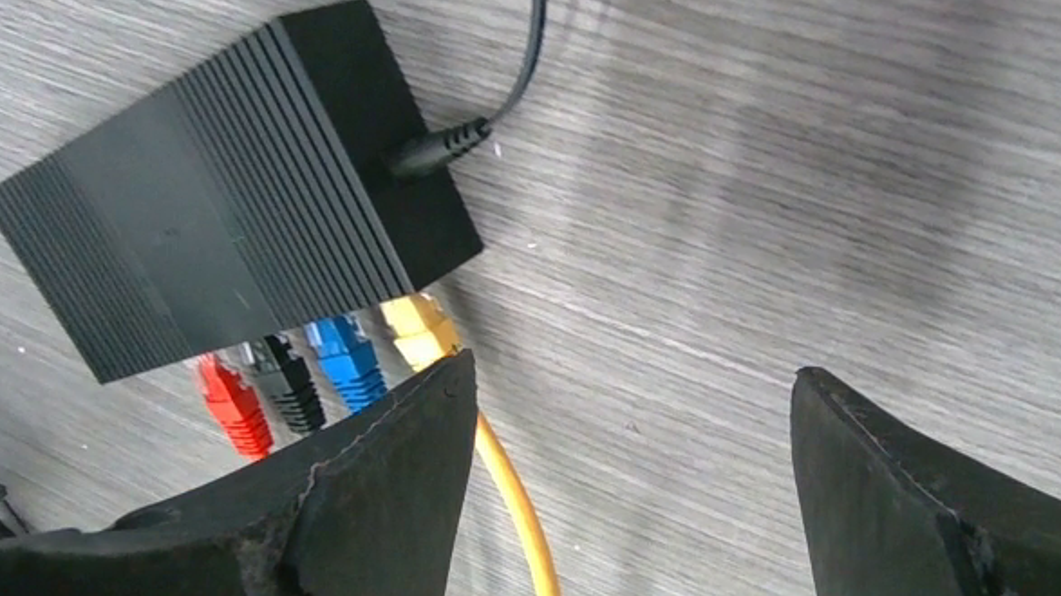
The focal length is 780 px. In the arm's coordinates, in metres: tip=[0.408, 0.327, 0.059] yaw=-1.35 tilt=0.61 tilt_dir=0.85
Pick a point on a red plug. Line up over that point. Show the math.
Red plug: pixel (234, 407)
Going straight down, the gripper lands at: (692, 299)
Error right in the picture: about -0.143 m
Error up in the picture: about -0.054 m
Picture right, in the arm's axes = (cos(yaw), sin(yaw)) = (cos(-1.35), sin(-1.35)) = (0.219, -0.976)
Picture up, in the arm's axes = (-sin(yaw), cos(yaw)) = (0.976, 0.219)
Move = error right * picture right + error up * picture up = -0.143 * (0.219, -0.976) + (-0.054) * (0.976, 0.219) = (-0.084, 0.128) m
Goal = tip + move = (0.408, 0.327) + (-0.084, 0.128) = (0.324, 0.455) m
Distance to move = sqrt((-0.084)^2 + 0.128^2) = 0.153 m
Lined up before moving (within 0.02 m)? 0.153 >= 0.02, so no
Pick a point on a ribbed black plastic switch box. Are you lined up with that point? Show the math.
Ribbed black plastic switch box: pixel (217, 223)
Going straight down, the gripper lands at: (692, 299)
Error right in the picture: about -0.115 m
Error up in the picture: about 0.013 m
Picture right, in the arm's axes = (cos(yaw), sin(yaw)) = (cos(-1.35), sin(-1.35)) = (0.219, -0.976)
Picture up, in the arm's axes = (-sin(yaw), cos(yaw)) = (0.976, 0.219)
Move = error right * picture right + error up * picture up = -0.115 * (0.219, -0.976) + 0.013 * (0.976, 0.219) = (-0.012, 0.115) m
Goal = tip + move = (0.408, 0.327) + (-0.012, 0.115) = (0.396, 0.442) m
Distance to move = sqrt((-0.012)^2 + 0.115^2) = 0.116 m
Lined up (within 0.02 m)? 0.116 >= 0.02, so no
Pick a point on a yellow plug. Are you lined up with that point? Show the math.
Yellow plug: pixel (425, 335)
Going straight down, the gripper lands at: (692, 299)
Error right in the picture: about -0.064 m
Error up in the picture: about -0.013 m
Picture right, in the arm's axes = (cos(yaw), sin(yaw)) = (cos(-1.35), sin(-1.35)) = (0.219, -0.976)
Picture up, in the arm's axes = (-sin(yaw), cos(yaw)) = (0.976, 0.219)
Move = error right * picture right + error up * picture up = -0.064 * (0.219, -0.976) + (-0.013) * (0.976, 0.219) = (-0.027, 0.060) m
Goal = tip + move = (0.408, 0.327) + (-0.027, 0.060) = (0.381, 0.387) m
Distance to move = sqrt((-0.027)^2 + 0.060^2) = 0.066 m
Lined up (within 0.02 m)? 0.066 >= 0.02, so no
